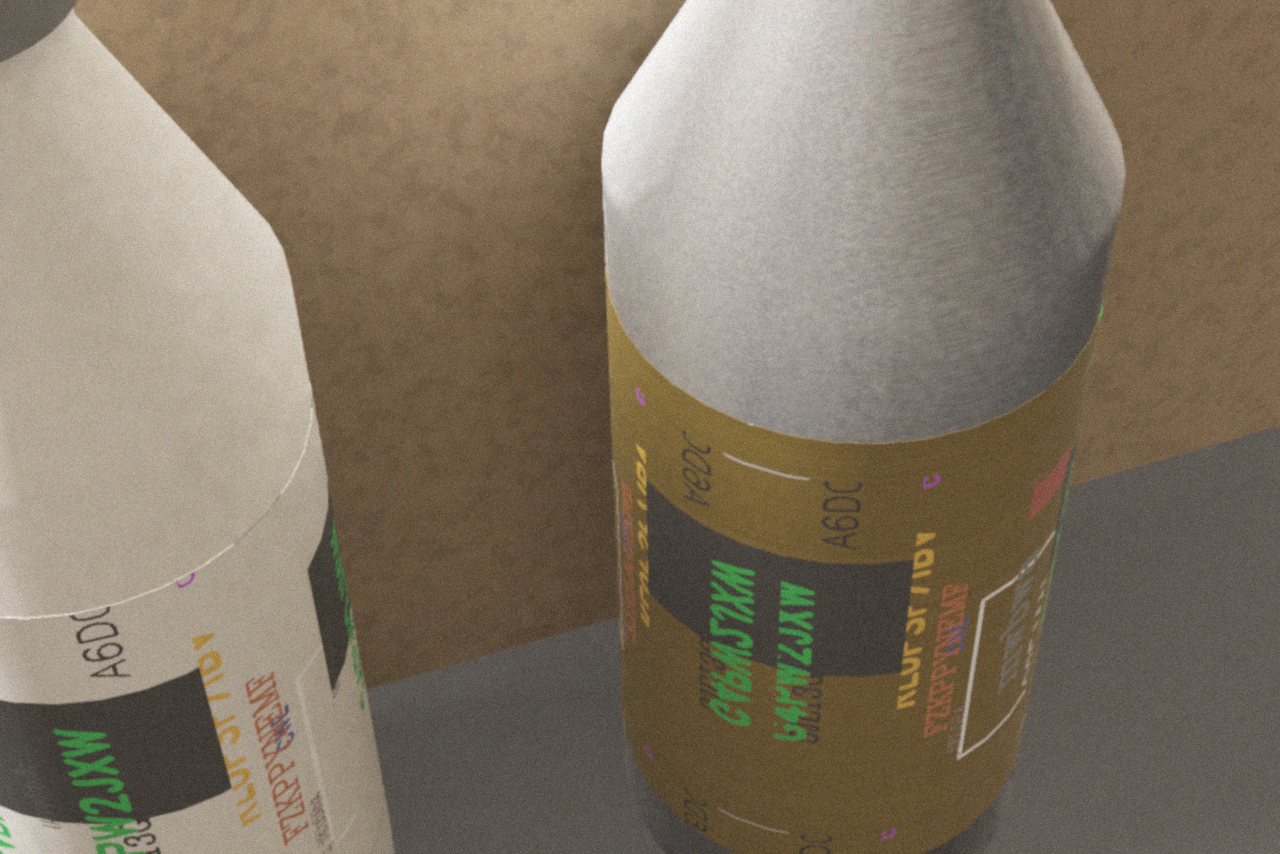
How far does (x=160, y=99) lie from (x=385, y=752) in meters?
0.136

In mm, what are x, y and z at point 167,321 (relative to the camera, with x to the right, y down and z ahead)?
(-52, -12, 239)

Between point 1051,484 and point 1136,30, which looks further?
point 1136,30

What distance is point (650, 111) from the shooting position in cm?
26.8

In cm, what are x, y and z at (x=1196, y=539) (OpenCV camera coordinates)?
(10.4, 2.1, 40.7)

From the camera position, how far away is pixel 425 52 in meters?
0.295

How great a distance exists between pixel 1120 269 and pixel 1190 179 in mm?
20

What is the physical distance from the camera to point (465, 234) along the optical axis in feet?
1.050

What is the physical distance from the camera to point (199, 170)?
0.248 meters

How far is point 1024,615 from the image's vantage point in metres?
0.315

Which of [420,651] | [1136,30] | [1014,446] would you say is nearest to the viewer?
[1014,446]

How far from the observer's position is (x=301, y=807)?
0.985 feet

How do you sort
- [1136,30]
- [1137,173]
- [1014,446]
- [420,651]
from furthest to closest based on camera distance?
[420,651] → [1137,173] → [1136,30] → [1014,446]

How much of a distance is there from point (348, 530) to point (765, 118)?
0.132 m

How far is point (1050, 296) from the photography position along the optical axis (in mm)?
263

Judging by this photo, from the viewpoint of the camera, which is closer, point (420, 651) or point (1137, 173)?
point (1137, 173)

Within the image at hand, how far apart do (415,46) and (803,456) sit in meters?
0.077

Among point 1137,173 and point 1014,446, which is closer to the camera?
point 1014,446

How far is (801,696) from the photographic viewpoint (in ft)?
1.017

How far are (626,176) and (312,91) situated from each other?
0.050 m

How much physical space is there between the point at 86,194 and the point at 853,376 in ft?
0.301

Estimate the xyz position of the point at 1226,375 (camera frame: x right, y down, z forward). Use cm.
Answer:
(11.0, -1.0, 40.9)

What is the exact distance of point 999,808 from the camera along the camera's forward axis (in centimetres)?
35.9
